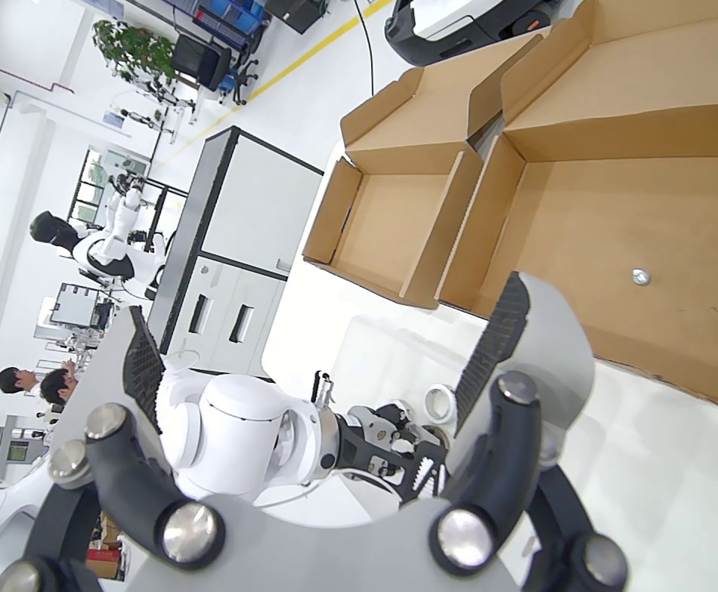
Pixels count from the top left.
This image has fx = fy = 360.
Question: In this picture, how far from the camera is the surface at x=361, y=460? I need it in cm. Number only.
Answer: 33.1

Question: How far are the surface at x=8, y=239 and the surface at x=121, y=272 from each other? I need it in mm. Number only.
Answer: 4617

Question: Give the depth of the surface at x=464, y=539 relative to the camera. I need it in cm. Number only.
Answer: 5.5

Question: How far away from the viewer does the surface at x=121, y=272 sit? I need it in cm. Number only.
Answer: 191.7

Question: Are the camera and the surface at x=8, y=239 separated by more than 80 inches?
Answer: Yes

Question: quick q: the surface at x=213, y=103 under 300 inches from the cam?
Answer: Yes

